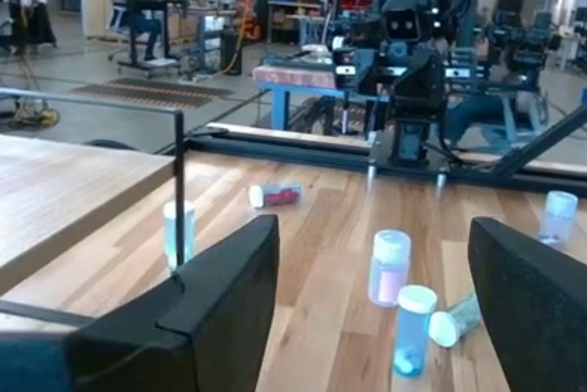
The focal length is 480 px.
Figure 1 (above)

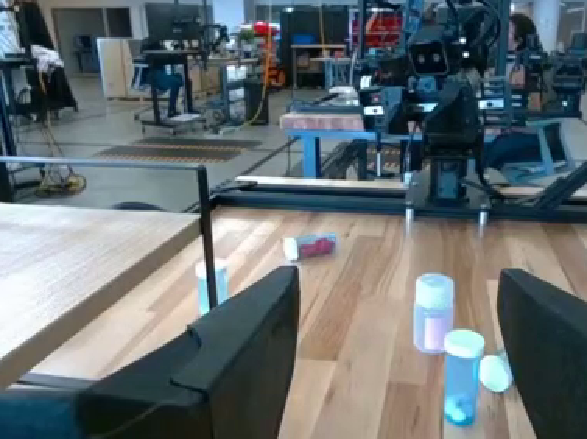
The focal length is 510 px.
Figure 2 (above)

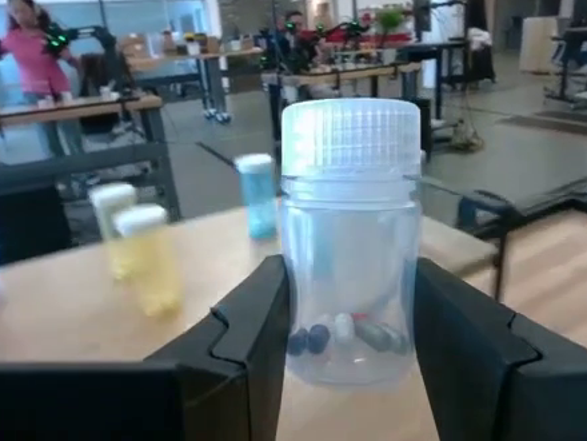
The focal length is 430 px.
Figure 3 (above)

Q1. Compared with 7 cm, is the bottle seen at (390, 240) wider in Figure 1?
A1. nope

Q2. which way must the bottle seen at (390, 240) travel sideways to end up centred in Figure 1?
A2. left

